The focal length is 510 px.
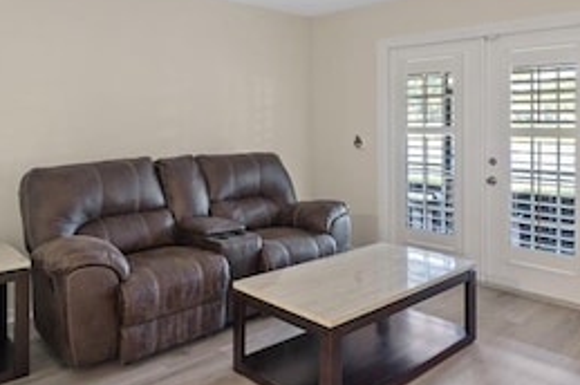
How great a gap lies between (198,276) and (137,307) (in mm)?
386

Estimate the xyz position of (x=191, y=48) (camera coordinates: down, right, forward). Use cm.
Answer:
(-126, -83, 418)

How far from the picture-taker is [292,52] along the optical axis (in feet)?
16.4

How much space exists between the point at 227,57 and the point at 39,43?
1592mm

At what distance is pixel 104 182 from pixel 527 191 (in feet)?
9.87

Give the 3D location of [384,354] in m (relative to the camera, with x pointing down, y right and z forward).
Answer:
(0.84, 0.52, 2.89)

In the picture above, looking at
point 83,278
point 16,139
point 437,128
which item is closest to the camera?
point 83,278

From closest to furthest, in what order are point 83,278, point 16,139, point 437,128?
point 83,278 < point 16,139 < point 437,128

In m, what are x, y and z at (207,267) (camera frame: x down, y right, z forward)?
(0.41, -0.48, 3.09)

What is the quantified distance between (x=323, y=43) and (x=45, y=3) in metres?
2.63

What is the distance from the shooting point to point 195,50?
4.22 metres

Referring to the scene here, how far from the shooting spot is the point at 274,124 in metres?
4.93

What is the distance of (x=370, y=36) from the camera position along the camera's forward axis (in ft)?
15.0

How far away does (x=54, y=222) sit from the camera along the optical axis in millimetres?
3122

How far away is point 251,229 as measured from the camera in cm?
401

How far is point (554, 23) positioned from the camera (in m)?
3.37

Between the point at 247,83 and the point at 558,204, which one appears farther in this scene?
the point at 247,83

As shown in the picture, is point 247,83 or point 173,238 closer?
point 173,238

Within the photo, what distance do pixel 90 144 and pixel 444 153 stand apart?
9.20 feet

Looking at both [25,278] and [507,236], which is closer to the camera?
[25,278]

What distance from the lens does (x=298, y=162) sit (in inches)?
205

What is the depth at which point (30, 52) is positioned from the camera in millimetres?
3324

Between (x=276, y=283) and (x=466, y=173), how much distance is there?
2.10 meters
